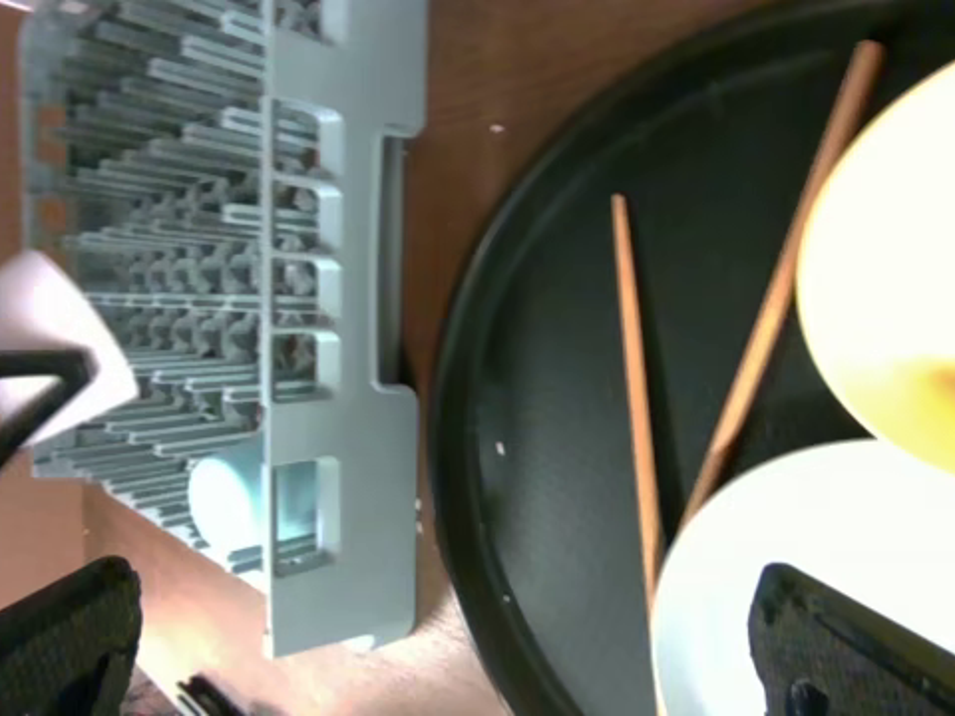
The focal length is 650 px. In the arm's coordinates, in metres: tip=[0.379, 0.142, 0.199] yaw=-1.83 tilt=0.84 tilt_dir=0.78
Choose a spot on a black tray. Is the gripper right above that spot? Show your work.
Black tray: at (693, 138)
Where the gripper would land: (821, 435)
Error right in the picture ~ -0.051 m
Error up in the picture ~ 0.121 m
Picture right, in the arm's axes = (cos(yaw), sin(yaw)) = (cos(-1.83), sin(-1.83)) = (-0.256, -0.967)
Picture up, in the arm's axes = (-sin(yaw), cos(yaw)) = (0.967, -0.256)
Move = error right * picture right + error up * picture up = -0.051 * (-0.256, -0.967) + 0.121 * (0.967, -0.256) = (0.130, 0.018) m
New position = tip + move = (0.379, 0.142) + (0.130, 0.018) = (0.509, 0.160) m
Length of the move = sqrt(0.130**2 + 0.018**2) = 0.131 m
Lined up (within 0.02 m)? 0.131 >= 0.02, so no
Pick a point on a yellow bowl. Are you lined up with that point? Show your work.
Yellow bowl: at (940, 269)
Where the gripper would land: (821, 435)
Error right in the picture ~ 0.035 m
Error up in the picture ~ 0.060 m
Picture right, in the arm's axes = (cos(yaw), sin(yaw)) = (cos(-1.83), sin(-1.83)) = (-0.256, -0.967)
Picture up, in the arm's axes = (-sin(yaw), cos(yaw)) = (0.967, -0.256)
Move = error right * picture right + error up * picture up = 0.035 * (-0.256, -0.967) + 0.060 * (0.967, -0.256) = (0.049, -0.049) m
New position = tip + move = (0.379, 0.142) + (0.049, -0.049) = (0.428, 0.093) m
Length of the move = sqrt(0.049**2 + (-0.049)**2) = 0.069 m
Lined up (within 0.02 m)? 0.069 >= 0.02, so no
